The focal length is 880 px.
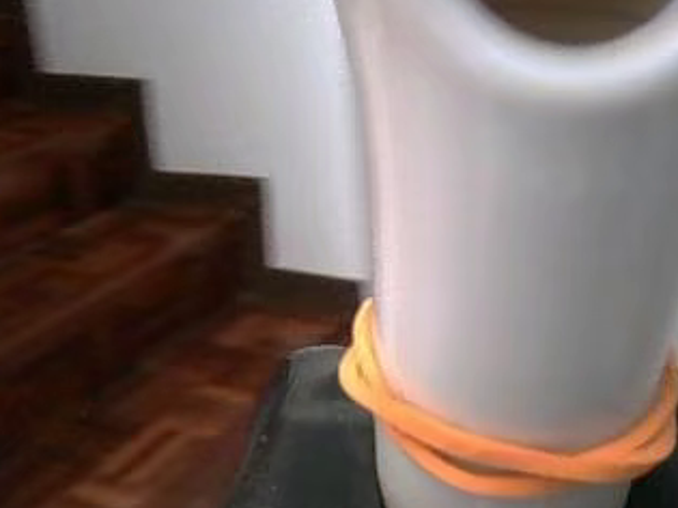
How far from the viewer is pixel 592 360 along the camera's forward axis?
0.183 feet

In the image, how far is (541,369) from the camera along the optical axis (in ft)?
0.182

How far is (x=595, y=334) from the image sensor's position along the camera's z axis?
0.055m

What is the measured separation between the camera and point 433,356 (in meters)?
0.058

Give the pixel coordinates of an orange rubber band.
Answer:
(517, 457)

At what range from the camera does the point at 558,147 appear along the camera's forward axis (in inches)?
2.16

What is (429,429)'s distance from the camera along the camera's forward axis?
0.195 ft

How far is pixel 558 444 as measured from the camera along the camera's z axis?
0.058 metres

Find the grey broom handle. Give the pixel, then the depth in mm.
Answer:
(526, 311), 55 mm

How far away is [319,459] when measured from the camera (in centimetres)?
7.1
